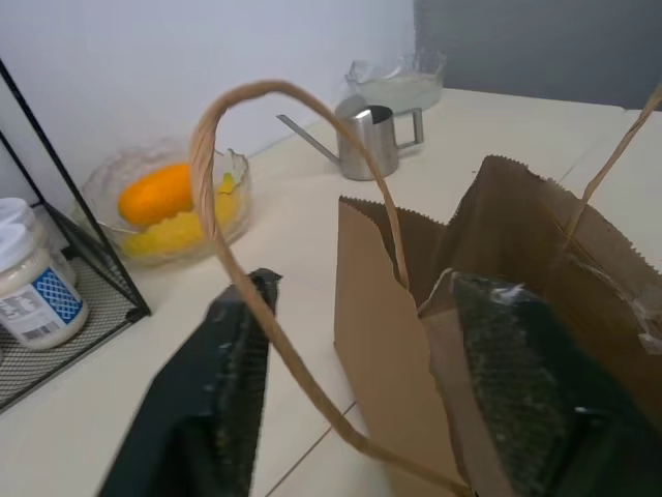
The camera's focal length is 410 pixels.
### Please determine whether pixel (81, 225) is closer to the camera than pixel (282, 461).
no

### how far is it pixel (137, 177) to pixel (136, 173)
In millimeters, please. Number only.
6

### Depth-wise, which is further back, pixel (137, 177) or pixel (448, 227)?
pixel (137, 177)

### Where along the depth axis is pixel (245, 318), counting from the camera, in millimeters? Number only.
75

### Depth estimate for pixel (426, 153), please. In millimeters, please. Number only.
530

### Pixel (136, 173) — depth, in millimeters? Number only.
484

